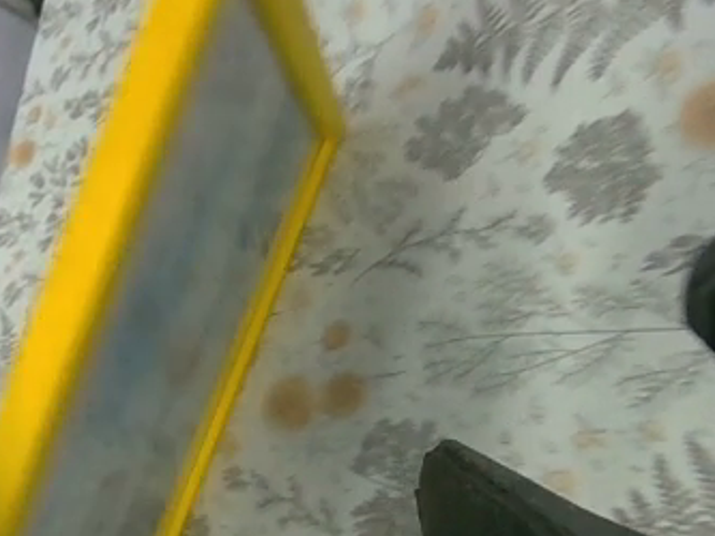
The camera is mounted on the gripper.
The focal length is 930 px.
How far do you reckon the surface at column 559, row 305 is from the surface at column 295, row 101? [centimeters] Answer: 17.9 cm or so.
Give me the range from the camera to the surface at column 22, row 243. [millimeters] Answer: I'd say 793 mm.
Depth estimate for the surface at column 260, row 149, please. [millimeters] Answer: About 478 mm from the camera.
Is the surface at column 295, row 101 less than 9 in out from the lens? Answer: No
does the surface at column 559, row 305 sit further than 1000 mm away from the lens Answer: No
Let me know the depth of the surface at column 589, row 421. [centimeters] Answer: Around 50.6 cm.
